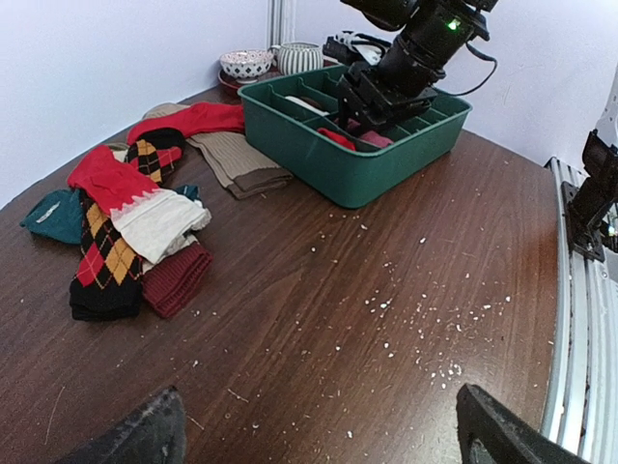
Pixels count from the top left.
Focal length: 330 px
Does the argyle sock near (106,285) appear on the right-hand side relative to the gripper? nope
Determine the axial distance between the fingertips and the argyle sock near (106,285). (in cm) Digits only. 15.2
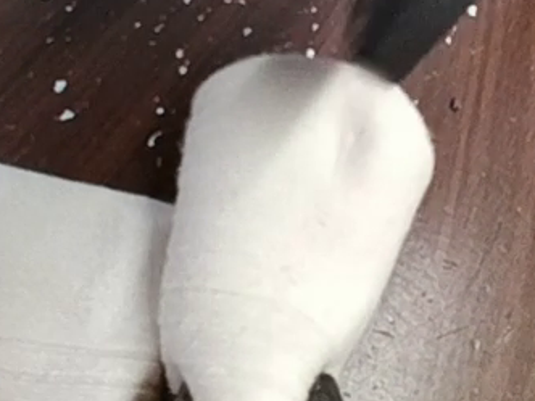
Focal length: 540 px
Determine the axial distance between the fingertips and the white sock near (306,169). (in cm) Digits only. 2.0
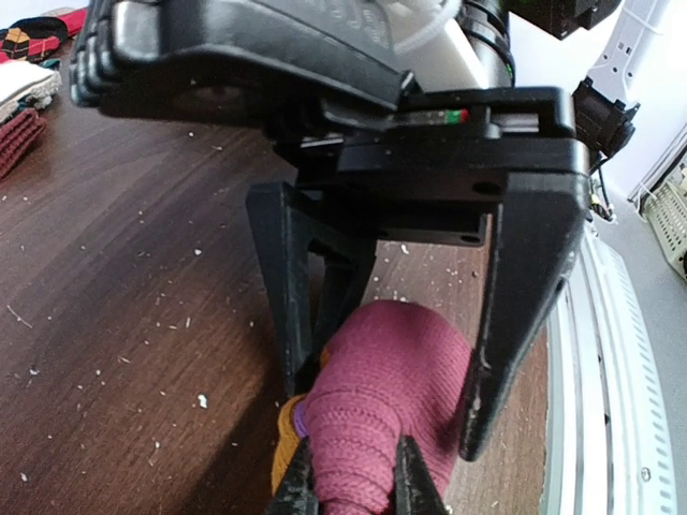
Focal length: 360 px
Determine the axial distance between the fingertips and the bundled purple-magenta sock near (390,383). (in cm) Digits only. 1.0
